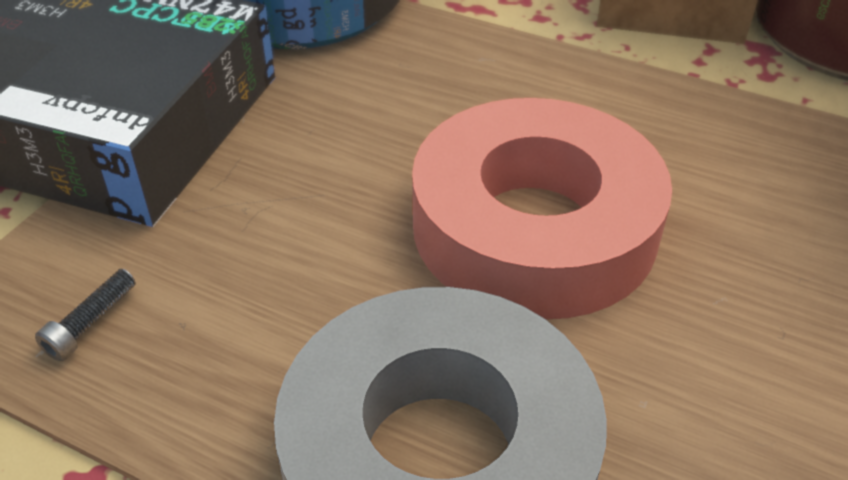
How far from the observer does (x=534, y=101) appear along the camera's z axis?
0.259m

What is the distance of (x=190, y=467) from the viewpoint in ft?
0.642

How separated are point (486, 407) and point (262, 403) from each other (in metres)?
0.052

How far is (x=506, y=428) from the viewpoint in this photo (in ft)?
0.651

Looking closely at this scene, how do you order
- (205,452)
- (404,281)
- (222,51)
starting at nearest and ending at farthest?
(205,452), (404,281), (222,51)

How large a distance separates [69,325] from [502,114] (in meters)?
0.128

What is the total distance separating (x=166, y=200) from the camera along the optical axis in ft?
0.824

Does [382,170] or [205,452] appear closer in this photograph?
[205,452]

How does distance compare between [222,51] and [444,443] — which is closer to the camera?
[444,443]

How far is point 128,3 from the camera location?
0.279 metres

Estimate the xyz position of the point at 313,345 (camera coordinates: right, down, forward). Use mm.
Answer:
(-24, 23, 195)

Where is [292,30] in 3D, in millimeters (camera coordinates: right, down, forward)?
(-44, -70, 300)

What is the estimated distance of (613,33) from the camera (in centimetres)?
32.5

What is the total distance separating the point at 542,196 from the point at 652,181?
0.035 m

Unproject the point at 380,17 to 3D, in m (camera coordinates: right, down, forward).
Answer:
(-0.015, -0.078, 0.314)

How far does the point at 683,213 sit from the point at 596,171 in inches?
1.26

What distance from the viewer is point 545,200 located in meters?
0.257

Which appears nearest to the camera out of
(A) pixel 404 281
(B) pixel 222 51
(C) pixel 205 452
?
(C) pixel 205 452

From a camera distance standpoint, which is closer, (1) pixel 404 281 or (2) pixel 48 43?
(1) pixel 404 281

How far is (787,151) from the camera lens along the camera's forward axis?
273mm

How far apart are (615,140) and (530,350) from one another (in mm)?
79

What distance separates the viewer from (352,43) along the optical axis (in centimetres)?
31.5
